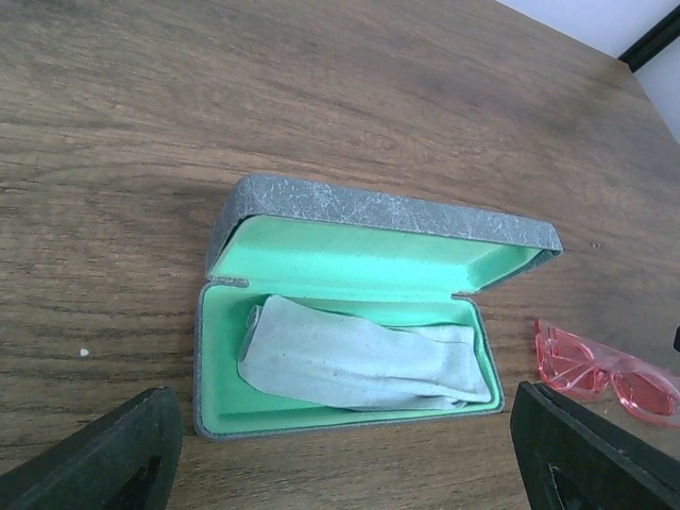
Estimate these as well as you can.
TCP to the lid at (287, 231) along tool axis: 94 mm
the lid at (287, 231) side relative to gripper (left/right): left
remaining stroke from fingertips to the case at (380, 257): 128 mm
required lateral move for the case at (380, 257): right
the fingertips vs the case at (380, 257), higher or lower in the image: lower
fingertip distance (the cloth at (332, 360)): 108 mm
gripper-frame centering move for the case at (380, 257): 19 mm to the right / 21 mm down
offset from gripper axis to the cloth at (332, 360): 7 mm to the left / 58 mm down
